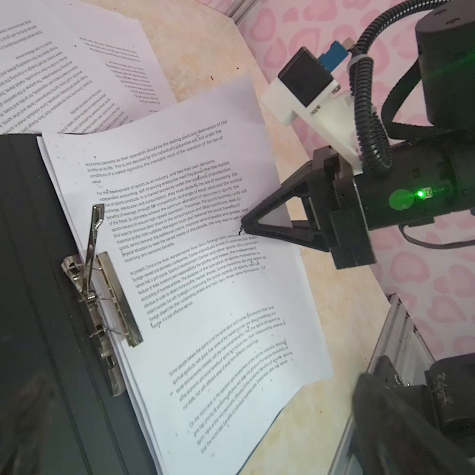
What's the forward offset of the metal clip at <101, 290> from the fingertips along the tool axis? [cm] Roughly is fine. Don't use digits.
Answer:
Twelve centimetres
Could you work out how far sideways the hand has to go to line up with the metal clip at <101, 290>? [cm] Roughly is fine. Don't use digits.
Answer:
Seven centimetres to the left
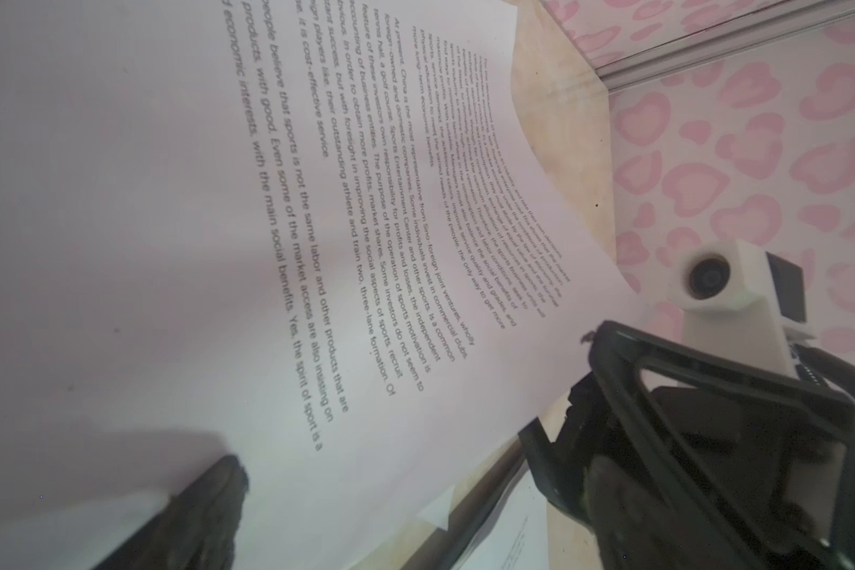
What's the forward offset of the top sheet at <190, 231> from the fingertips along the tool axis? [cm] Roughly is fine. Don't use digits.
Answer:
Two centimetres
Could you work out how far sideways the hand has to go to line up with the top sheet at <190, 231>? [cm] Roughly is fine. Don't use digits.
Answer:
Five centimetres to the left
